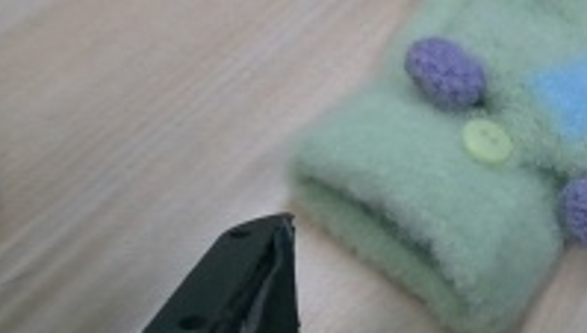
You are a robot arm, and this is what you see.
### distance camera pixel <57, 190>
approximately 0.152 meters

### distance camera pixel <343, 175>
approximately 0.131 meters

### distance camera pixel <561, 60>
approximately 0.138 meters

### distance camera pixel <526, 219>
approximately 0.126 meters

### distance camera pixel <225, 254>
approximately 0.088 meters

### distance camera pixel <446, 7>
approximately 0.160 meters

